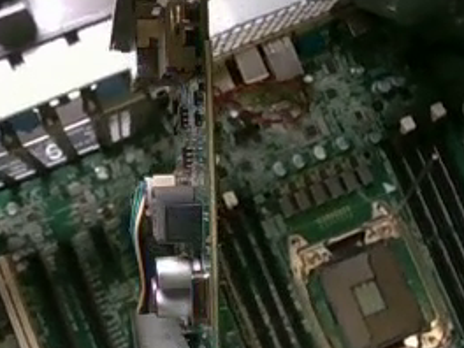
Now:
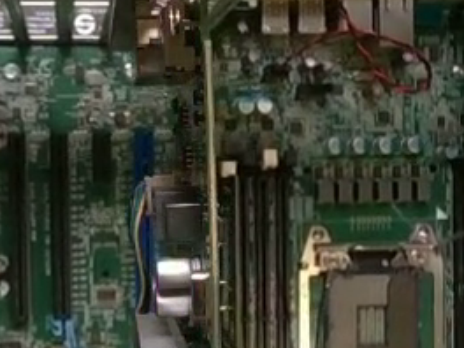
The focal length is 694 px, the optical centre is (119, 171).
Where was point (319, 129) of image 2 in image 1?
[263, 160]
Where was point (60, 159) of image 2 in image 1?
[73, 260]
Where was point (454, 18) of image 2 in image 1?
[334, 33]
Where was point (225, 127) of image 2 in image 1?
hidden
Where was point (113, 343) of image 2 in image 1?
out of view
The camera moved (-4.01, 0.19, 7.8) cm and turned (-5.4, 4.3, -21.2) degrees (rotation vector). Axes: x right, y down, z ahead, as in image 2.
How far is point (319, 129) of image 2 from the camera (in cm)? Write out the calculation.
Same point in image 1: (263, 160)
Lens distortion: small
Corrected for the turn = (263, 160) rotated by (5.4, -4.3, 21.2) degrees = (217, 139)
Parallax in x = 217 - 319 = -102 px
Pixels from centre = 217 - 119 = 98 px
Depth = (focal length · move right - pixels from centre · move ahead) / parallax = (694 · (-4.01) - 98 · 7.8) / (-102) = (-2782.94 - 764.4) / (-102) = -3547.34 / (-102) = 34.8 cm
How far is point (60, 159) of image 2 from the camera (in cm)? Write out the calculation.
Same point in image 1: (73, 260)
Lens distortion: small
Corrected for the turn = (73, 260) rotated by (5.4, -4.3, 21.2) degrees = (5, 164)
Parallax in x = 5 - 60 = -55 px
Pixels from centre = 5 - 119 = -114 px
Depth = (focal length · move right - pixels from centre · move ahead) / parallax = (694 · (-4.01) - (-114) · 7.8) / (-55) = (-2782.94 - (-889.2)) / (-55) = -1893.74 / (-55) = 34.4 cm
